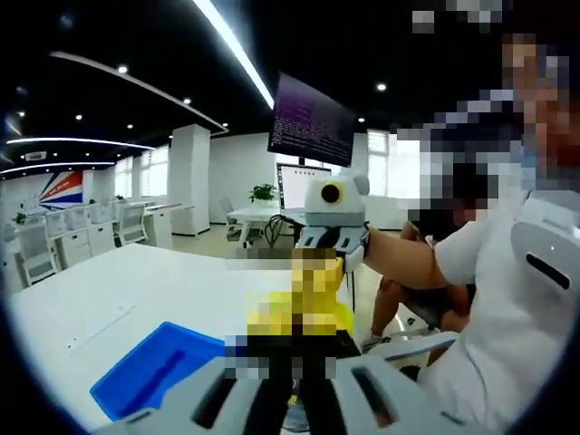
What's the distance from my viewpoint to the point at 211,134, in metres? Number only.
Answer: 4.334
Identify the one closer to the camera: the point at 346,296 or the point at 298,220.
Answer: point at 346,296
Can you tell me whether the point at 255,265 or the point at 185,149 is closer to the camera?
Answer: point at 255,265
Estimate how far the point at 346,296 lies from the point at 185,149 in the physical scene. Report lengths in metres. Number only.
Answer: 4.459
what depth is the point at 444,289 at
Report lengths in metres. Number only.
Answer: 0.676
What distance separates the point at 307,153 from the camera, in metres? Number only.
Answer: 0.832
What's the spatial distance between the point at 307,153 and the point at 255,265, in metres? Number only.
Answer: 0.534
